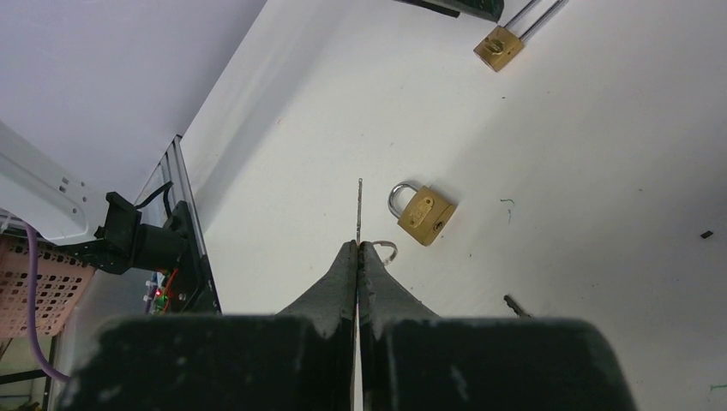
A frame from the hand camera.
Query: Does the width of the small brass padlock located at (425, 216) exceed 7 centimetres? (yes/no)
Result: no
Query: Range to the lock located at (501, 46)? Answer in cm. Round it. Answer in a sentence.
Result: It's roughly 28 centimetres from the lens.
